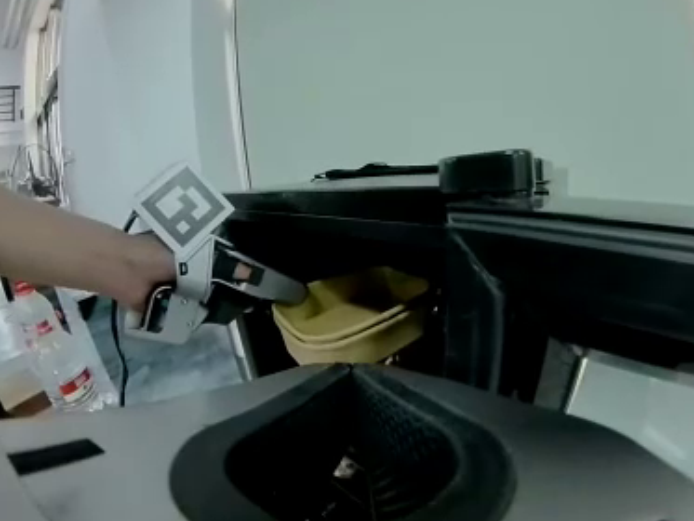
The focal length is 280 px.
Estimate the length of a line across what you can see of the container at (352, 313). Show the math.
Actual span ≈ 13.9 cm
Edge pixels: (283, 336), (423, 304)
Span in pixels = √((423 - 283)² + (336 - 304)²) = 144 px
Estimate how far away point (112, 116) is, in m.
1.350
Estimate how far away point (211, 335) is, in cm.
104.7
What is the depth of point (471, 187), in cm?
11.2
